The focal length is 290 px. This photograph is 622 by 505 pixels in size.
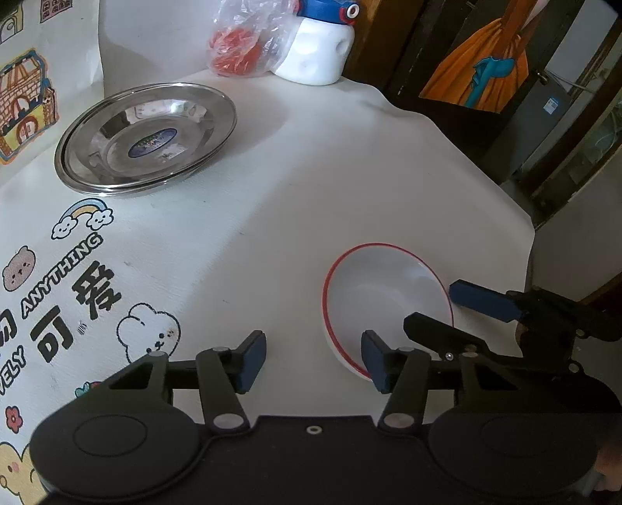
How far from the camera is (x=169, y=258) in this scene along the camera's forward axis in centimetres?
17.8

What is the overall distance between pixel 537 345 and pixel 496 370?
11.5 cm

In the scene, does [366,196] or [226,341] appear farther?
[366,196]

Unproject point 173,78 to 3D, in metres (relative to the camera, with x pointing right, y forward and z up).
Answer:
(-0.183, 0.286, 0.247)

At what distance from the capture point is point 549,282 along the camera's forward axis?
101.1 cm

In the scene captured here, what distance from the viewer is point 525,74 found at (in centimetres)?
69.9

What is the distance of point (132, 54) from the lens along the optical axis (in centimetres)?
21.2

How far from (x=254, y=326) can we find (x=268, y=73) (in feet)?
1.138

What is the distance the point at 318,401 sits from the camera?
159 millimetres

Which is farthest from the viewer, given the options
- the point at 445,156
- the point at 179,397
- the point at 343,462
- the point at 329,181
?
the point at 445,156

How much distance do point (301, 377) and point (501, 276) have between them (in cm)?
23.0

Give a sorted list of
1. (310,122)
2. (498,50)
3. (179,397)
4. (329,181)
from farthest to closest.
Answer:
(498,50) > (310,122) > (329,181) > (179,397)

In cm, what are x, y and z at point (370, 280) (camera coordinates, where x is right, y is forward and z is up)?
(3.6, 18.5, -0.8)

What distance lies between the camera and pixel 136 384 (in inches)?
2.96

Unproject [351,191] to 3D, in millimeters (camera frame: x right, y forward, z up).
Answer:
(34, 253, 69)

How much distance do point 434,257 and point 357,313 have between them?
0.107m

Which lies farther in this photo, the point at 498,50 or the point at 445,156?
the point at 498,50

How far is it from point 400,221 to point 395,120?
0.185 meters

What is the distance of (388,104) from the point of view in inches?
14.39

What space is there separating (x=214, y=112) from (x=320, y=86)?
192 millimetres

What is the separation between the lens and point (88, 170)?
0.168 metres

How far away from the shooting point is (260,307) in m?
0.180

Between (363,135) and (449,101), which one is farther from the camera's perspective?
(449,101)
